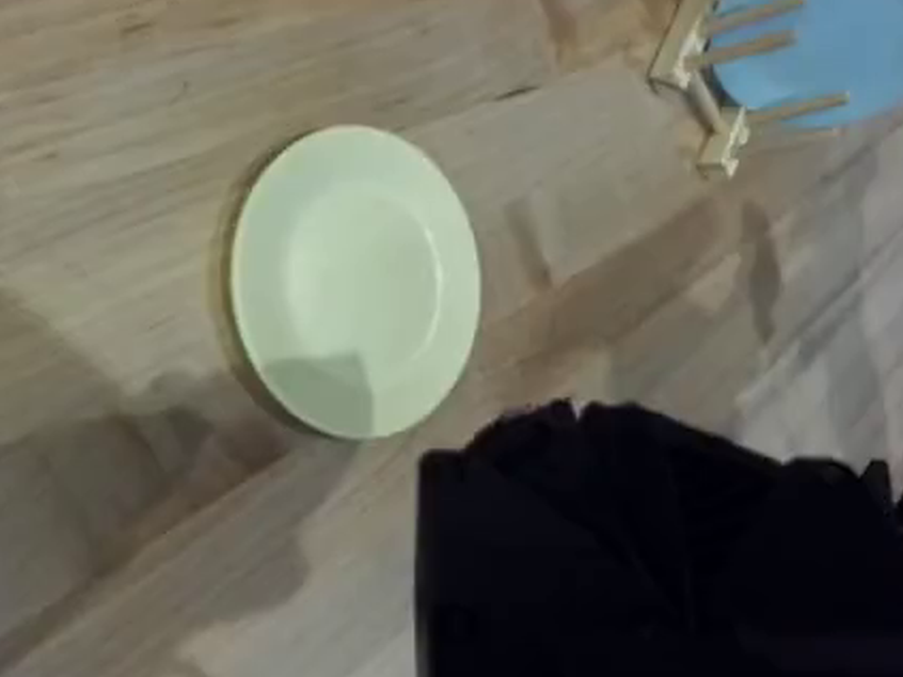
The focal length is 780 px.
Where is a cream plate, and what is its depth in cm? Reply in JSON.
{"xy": [355, 276], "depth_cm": 29.1}
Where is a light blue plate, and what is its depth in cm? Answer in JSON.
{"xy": [878, 22], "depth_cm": 39.1}
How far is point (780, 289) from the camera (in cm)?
52.9
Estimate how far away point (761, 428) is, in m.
0.519
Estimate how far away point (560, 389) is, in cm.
37.6
